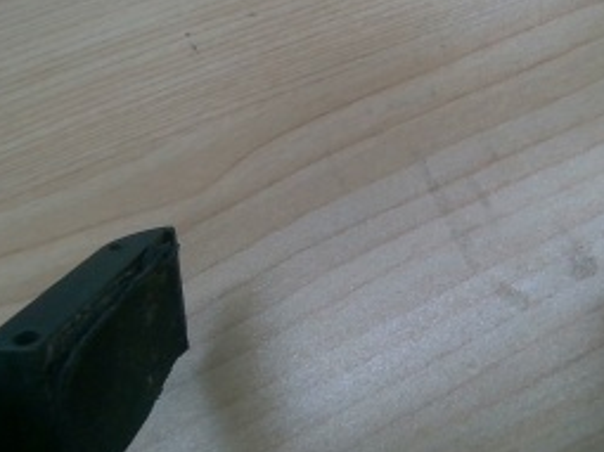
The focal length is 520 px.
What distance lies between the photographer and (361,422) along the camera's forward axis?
0.099 m

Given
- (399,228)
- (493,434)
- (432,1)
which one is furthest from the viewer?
(432,1)

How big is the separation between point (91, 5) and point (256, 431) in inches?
5.29

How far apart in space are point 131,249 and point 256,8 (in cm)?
9.4

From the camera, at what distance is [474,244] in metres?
0.108

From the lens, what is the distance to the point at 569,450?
0.292ft

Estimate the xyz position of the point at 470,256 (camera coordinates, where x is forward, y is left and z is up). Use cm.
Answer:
(10.7, -3.6, -0.7)

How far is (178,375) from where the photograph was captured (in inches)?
4.34

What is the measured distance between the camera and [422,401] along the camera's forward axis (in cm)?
9.8

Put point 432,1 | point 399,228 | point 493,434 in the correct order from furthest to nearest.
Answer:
point 432,1 > point 399,228 > point 493,434

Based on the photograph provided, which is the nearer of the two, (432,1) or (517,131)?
(517,131)

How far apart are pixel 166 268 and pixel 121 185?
0.053 meters

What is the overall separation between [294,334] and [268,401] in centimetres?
1.4

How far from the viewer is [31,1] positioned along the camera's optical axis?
168 millimetres

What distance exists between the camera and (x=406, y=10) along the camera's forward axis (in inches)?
5.44

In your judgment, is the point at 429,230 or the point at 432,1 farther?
the point at 432,1

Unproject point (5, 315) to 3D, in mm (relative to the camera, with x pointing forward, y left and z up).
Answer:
(123, 66, -20)

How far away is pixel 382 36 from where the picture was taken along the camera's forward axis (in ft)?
0.446

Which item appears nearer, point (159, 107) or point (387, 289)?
point (387, 289)

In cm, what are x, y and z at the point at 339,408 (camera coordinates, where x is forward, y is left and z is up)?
(10.1, -0.8, -3.6)

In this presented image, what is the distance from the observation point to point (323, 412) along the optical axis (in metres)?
0.101

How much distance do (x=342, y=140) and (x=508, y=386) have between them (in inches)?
2.62

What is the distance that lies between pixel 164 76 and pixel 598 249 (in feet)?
0.385
